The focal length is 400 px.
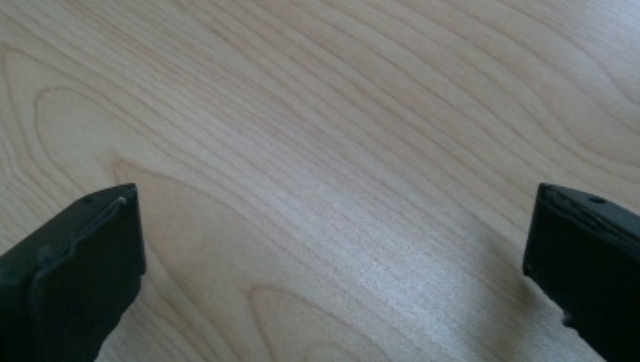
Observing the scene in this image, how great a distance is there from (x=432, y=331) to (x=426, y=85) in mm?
75

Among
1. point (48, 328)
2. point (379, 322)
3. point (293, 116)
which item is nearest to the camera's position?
point (48, 328)

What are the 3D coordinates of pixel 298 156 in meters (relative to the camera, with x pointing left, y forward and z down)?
(0.006, 0.119, -0.007)

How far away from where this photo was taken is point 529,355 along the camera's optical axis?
97mm

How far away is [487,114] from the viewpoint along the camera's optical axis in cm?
12.6

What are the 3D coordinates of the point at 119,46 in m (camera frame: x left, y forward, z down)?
(0.072, 0.137, -0.048)

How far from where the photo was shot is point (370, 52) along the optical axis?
0.448 ft

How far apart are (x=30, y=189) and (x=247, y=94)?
7.2cm

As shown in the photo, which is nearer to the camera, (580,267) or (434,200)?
(580,267)

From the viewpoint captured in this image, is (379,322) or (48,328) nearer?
(48,328)

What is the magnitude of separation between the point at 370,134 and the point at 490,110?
0.128 feet

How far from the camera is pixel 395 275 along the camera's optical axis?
10.4 cm

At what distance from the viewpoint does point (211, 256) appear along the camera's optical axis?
0.346ft

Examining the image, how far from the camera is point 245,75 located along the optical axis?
13.2 cm

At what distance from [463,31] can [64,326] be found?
142 mm

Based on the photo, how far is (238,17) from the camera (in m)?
0.144

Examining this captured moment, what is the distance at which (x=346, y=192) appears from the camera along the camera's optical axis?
0.114m

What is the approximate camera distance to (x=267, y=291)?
10.2cm

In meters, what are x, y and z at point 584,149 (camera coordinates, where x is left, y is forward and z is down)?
(-0.078, 0.121, -0.010)

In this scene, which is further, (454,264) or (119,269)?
(454,264)

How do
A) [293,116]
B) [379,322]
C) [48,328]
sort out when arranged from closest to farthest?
1. [48,328]
2. [379,322]
3. [293,116]

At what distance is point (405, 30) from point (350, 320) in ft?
0.328

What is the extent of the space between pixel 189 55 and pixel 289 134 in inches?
1.91
